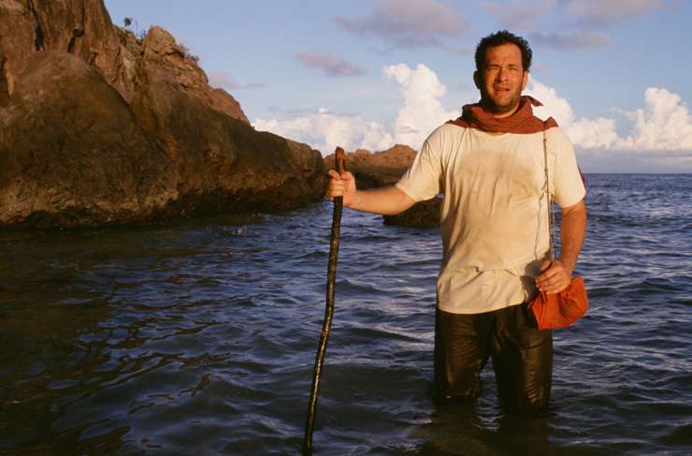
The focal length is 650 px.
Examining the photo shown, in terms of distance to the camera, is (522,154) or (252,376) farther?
(252,376)

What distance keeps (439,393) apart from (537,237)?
48.7 inches

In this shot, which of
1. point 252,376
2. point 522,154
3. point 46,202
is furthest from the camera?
point 46,202

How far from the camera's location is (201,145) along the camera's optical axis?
15.7 meters

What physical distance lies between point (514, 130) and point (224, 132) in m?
13.7

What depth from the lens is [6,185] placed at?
39.7ft

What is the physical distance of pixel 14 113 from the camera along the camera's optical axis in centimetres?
1273

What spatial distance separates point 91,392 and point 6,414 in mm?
579

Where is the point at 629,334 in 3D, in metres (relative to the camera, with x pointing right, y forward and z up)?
(2.85, 6.52, -1.07)

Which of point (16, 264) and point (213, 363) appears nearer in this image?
point (213, 363)

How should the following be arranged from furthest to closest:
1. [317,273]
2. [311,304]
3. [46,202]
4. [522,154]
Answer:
[46,202]
[317,273]
[311,304]
[522,154]

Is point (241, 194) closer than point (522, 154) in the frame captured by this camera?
No

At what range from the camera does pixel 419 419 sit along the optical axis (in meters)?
4.39

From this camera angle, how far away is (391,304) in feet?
26.0

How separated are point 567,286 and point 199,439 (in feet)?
7.87

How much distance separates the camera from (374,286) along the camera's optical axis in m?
9.02

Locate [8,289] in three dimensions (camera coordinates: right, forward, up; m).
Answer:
(-3.96, 7.62, -0.72)

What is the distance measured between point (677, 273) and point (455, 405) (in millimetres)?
6874

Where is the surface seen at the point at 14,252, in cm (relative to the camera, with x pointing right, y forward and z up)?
(-514, 1007, -38)

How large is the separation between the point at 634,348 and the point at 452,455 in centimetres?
299

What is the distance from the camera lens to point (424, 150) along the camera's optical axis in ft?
13.5

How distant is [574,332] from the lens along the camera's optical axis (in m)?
6.62

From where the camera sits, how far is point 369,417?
453 cm
